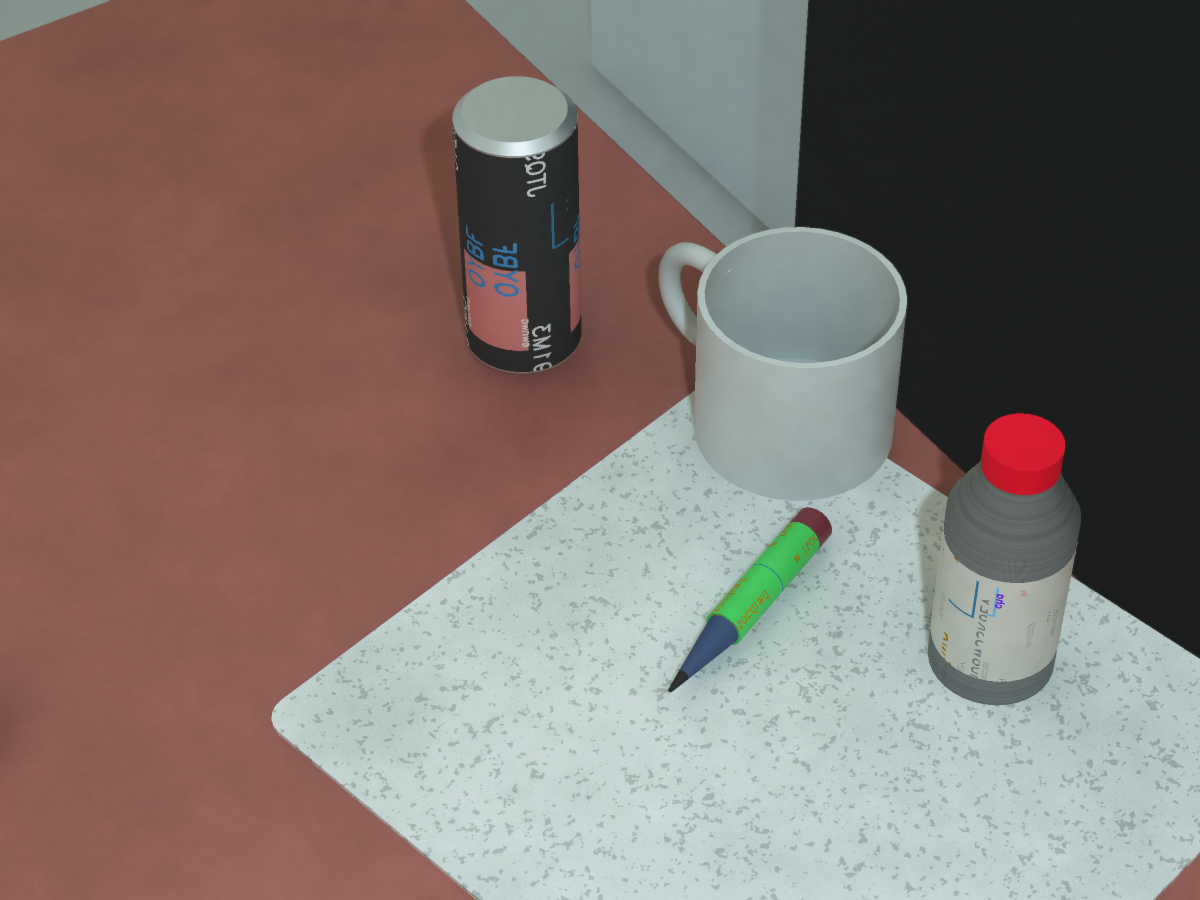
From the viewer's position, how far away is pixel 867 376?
106.2 cm

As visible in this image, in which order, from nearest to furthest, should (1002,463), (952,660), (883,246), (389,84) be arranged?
(1002,463) < (952,660) < (389,84) < (883,246)

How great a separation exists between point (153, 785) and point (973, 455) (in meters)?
0.881

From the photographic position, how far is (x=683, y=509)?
3.613 feet

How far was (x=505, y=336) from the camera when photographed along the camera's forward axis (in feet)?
3.749

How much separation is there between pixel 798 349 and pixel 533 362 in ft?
0.393

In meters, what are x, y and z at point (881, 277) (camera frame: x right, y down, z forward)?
(0.121, -0.074, 1.098)

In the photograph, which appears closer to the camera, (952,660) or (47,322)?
(952,660)

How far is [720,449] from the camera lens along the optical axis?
110.4cm

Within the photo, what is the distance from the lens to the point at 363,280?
1209 mm

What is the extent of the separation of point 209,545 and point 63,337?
153 millimetres

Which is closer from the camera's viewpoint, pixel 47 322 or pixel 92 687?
pixel 92 687

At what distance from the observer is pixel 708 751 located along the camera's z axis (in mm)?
1010

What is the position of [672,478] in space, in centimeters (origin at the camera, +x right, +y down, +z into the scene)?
(3.2, 1.2, 111.4)

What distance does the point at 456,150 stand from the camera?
1088 mm

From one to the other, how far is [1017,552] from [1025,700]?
9.0 centimetres

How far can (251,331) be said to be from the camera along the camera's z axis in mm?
1185
